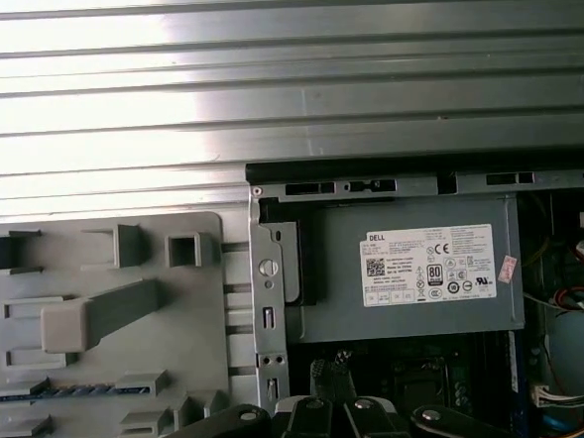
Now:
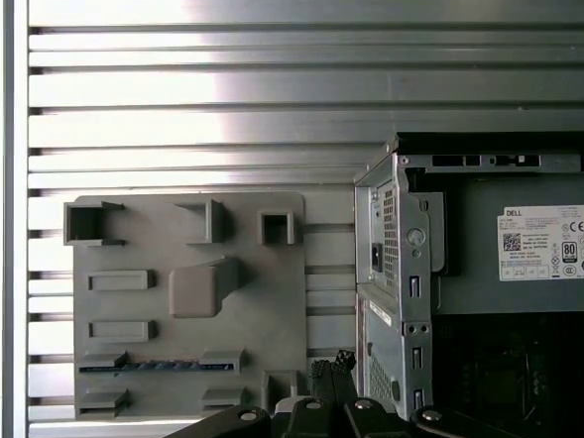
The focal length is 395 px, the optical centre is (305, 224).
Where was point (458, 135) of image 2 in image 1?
[309, 163]
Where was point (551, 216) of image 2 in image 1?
[415, 239]
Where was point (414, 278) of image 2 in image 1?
[268, 310]
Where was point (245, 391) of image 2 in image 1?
[166, 413]
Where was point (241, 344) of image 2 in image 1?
[161, 366]
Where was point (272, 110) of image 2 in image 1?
[186, 130]
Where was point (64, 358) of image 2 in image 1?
out of view
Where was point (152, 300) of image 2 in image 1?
hidden
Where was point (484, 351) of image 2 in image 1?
[403, 365]
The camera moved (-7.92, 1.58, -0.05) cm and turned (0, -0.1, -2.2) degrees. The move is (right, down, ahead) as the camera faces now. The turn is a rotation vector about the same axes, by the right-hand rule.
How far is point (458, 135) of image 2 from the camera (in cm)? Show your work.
Same point in image 1: (309, 163)
Lens distortion: small
Corrected for the turn = (309, 163) rotated by (0, 0.1, 2.2) degrees = (312, 163)
Parallax in x = 312 − 458 = -146 px
Pixels from centre = 312 − 305 = 7 px
Depth = (focal length × move right − pixels from centre × move ahead) ÷ parallax = (395 × (-7.92) − 7 × (-0.05)) ÷ (-146) = (-3128.4 − (-0.35)) ÷ (-146) = -3128.05 ÷ (-146) = 21.4 cm
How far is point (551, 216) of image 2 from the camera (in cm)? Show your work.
Same point in image 1: (415, 239)
Lens distortion: small
Corrected for the turn = (415, 239) rotated by (0, 0.1, 2.2) degrees = (415, 243)
Parallax in x = 415 − 551 = -136 px
Pixels from centre = 415 − 305 = 110 px
Depth = (focal length × move right − pixels from centre × move ahead) ÷ parallax = (395 × (-7.92) − 110 × (-0.05)) ÷ (-136) = (-3128.4 − (-5.5)) ÷ (-136) = -3122.9 ÷ (-136) = 23.0 cm
